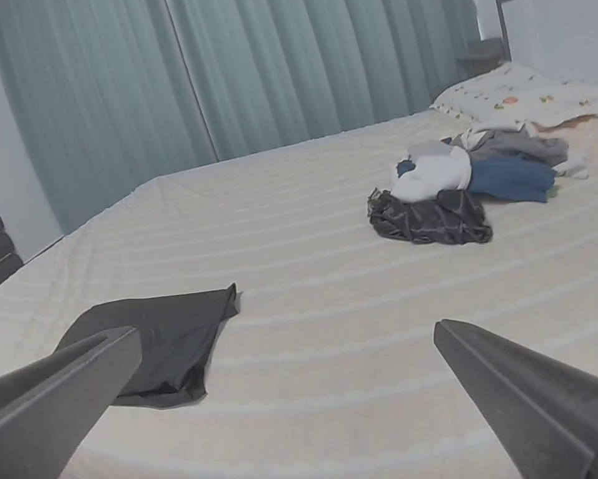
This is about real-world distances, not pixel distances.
the spot at x=92, y=19 distance from the spot at x=182, y=230: 1.760 meters
the spot at x=92, y=19 z distance from camera: 1.509 meters
the spot at x=312, y=186 depth: 0.951 meters
